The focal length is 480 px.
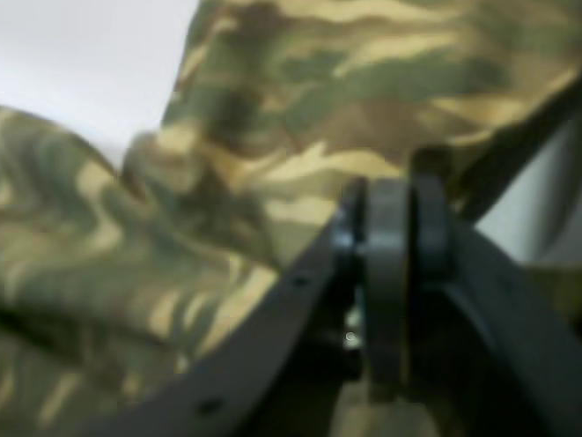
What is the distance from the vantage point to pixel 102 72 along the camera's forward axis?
10.30 inches

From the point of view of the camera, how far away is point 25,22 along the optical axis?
305 mm

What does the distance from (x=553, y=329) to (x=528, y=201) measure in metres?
0.08

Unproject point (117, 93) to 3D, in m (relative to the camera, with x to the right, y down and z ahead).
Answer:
(-0.078, -0.058, 0.253)

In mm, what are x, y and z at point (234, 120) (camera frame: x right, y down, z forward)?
(-20, -37, 194)

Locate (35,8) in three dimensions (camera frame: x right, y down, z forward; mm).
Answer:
(-134, -113, 303)

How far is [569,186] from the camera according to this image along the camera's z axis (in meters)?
0.13

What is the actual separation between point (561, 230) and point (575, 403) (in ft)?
0.32

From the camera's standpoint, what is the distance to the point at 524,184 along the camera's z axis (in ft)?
0.44

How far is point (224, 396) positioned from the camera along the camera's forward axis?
0.207ft

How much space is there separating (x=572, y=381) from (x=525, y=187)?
0.300ft

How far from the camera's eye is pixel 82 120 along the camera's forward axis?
259 mm

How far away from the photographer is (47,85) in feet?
0.93

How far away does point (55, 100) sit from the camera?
0.28 m

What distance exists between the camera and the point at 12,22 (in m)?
0.31

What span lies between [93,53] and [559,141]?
228 mm
